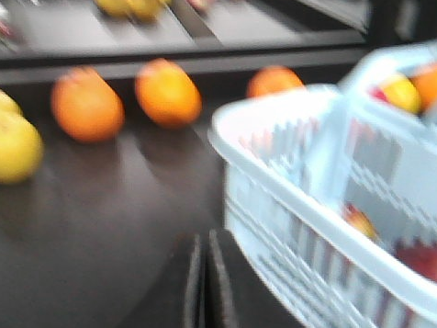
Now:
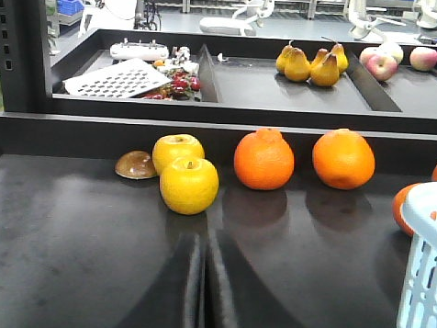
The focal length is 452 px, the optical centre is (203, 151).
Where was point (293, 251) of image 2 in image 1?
[129, 197]
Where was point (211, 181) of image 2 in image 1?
[30, 142]
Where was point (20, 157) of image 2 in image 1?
out of view
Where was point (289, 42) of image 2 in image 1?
out of view
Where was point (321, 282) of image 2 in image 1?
[158, 221]
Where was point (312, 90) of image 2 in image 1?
[135, 26]
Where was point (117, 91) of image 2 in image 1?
out of view
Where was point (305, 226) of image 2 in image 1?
[139, 169]
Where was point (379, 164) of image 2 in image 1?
[204, 96]
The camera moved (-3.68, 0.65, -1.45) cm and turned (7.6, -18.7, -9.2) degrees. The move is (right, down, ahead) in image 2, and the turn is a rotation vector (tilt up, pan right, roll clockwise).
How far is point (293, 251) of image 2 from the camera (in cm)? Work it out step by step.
Same point in image 1: (129, 197)
Lens distortion: small
Corrected for the turn = (129, 197) rotated by (-7.6, 18.7, 9.2) degrees = (266, 258)
Disparity in x = 266 − 293 = -27 px
Pixels from centre = 266 − 203 = 63 px
Depth = (focal length × move right − pixels from centre × move ahead) / disparity = (452 × (-3.68) − 63 × (-1.45)) / (-27) = (-1663.36 − (-91.35)) / (-27) = -1572.01 / (-27) = 58.2 cm
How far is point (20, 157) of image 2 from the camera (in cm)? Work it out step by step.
Same point in image 1: out of view, so can't triangulate
Depth by eye ≈ 78.0 cm
